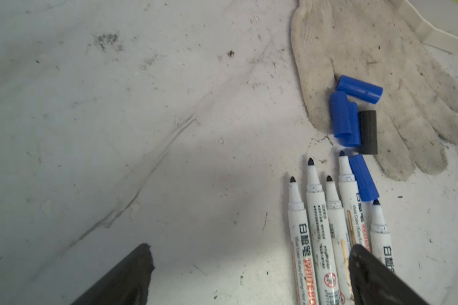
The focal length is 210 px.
<question>Judging by the picture, is the gripper right of the blue pen cap at 366,92 or left of it?</question>
<answer>Left.</answer>
<question>Which vertical image direction gets the gripper out of the way of the blue pen cap at 366,92?</question>
<answer>Down.</answer>
<question>i'm wondering: would 4.9cm forward take the fingertips past the blue pen cap at 366,92?</question>
<answer>No.</answer>
